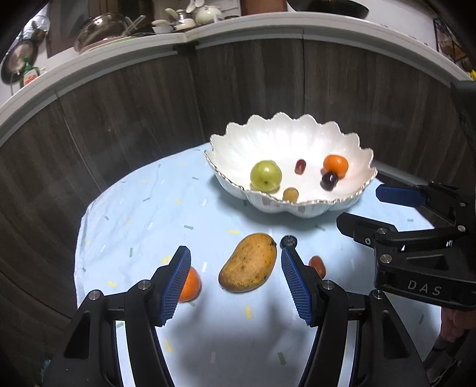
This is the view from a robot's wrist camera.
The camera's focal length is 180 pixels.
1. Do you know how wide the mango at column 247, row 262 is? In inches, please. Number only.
1.9
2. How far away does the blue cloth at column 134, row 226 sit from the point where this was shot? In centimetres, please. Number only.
26.7
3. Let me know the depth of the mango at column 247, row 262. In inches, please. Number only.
7.1
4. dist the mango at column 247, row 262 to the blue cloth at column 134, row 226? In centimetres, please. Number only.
20.1
